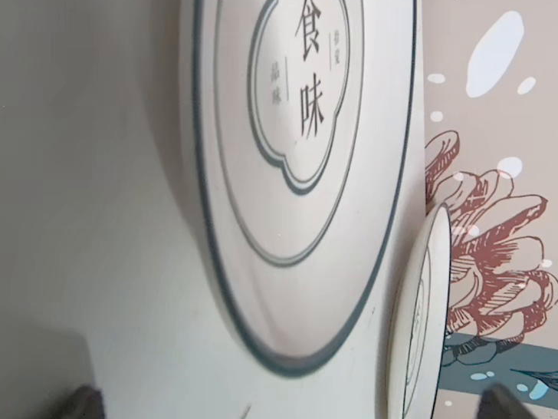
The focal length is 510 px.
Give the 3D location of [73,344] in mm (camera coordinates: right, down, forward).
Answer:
(-36, 21, 95)

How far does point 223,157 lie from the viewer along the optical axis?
0.123 metres

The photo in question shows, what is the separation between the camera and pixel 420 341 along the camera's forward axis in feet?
1.442

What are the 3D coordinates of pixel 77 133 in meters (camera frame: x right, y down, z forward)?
(-0.034, -0.013, 0.087)

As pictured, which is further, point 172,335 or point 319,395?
point 319,395

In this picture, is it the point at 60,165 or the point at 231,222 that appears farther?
the point at 231,222

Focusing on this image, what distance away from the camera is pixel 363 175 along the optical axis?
0.739 feet

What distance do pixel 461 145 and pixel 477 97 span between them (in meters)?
0.042

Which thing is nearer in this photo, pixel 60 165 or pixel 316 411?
pixel 60 165

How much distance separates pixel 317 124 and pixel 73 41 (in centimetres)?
10.7

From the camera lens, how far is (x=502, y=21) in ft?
1.091

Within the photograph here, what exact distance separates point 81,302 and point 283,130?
0.081 meters

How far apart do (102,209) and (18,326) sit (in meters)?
0.022

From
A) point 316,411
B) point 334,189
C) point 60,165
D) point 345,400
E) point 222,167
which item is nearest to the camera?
point 60,165

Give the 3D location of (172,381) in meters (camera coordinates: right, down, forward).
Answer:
(-0.024, 0.035, 0.125)

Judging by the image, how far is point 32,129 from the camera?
8.0 centimetres

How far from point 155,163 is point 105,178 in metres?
0.014

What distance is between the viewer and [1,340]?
8.2 cm

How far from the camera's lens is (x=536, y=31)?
32.9cm

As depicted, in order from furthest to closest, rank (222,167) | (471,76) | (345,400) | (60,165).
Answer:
1. (471,76)
2. (345,400)
3. (222,167)
4. (60,165)

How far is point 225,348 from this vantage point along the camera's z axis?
0.488 ft

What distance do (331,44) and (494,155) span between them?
26.5 centimetres

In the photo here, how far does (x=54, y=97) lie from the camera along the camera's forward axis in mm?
82
